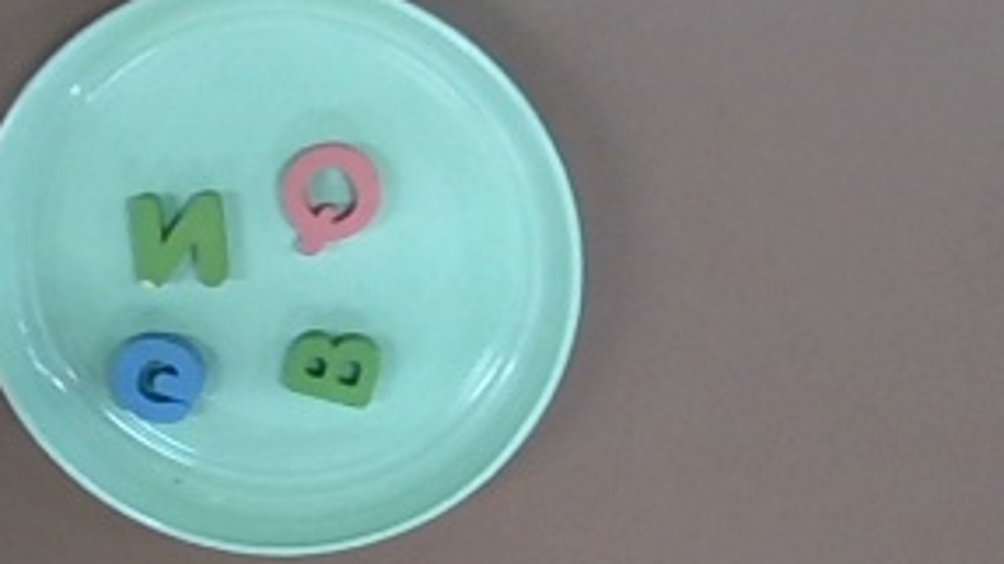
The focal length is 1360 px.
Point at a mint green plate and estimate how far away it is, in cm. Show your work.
Location: (190, 92)
Edges: (5, 127), (547, 398)
Size in the image = sqrt((547 - 5)^2 + (398 - 127)^2) = 606 px
Physical size ≈ 19.5 cm
Distance = focal length * physical size / size in the image = 1360 * 19.5 / 606 = 43.8 cm
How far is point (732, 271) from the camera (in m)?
0.47
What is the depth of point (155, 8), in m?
0.41
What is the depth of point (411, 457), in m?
0.48
